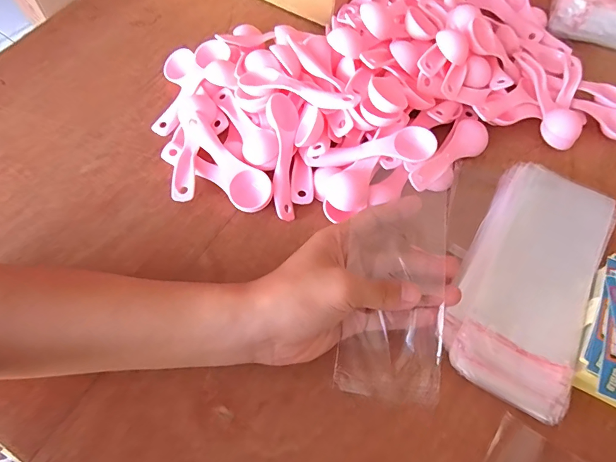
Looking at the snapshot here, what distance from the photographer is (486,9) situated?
49.2 centimetres

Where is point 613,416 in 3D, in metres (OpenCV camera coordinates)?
(0.227, 0.138, 0.297)

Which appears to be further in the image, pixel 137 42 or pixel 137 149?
pixel 137 42

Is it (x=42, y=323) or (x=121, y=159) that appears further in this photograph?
(x=121, y=159)

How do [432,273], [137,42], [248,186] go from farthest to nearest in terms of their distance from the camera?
[137,42]
[248,186]
[432,273]

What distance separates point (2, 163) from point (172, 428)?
0.296 metres

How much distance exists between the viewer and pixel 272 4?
509 mm

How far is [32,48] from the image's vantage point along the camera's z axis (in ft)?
1.504

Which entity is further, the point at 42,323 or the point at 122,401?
the point at 122,401

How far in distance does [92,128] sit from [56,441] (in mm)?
285

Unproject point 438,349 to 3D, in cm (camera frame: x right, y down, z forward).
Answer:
(8.8, 8.0, 27.2)

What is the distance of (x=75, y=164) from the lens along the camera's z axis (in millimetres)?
380

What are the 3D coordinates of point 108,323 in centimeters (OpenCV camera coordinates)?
(-12.4, 5.7, 24.9)

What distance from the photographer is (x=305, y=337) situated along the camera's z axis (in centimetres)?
25.2

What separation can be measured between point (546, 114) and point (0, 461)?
1053mm

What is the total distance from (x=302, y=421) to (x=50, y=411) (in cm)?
17.8

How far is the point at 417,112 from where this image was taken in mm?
402

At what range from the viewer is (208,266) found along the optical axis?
34.0cm

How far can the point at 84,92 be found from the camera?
1.395ft

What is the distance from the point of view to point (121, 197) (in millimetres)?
366

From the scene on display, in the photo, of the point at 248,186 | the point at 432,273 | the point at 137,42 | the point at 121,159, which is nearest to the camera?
the point at 432,273

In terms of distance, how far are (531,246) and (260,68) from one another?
0.289 m

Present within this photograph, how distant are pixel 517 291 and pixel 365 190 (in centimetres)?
14.6
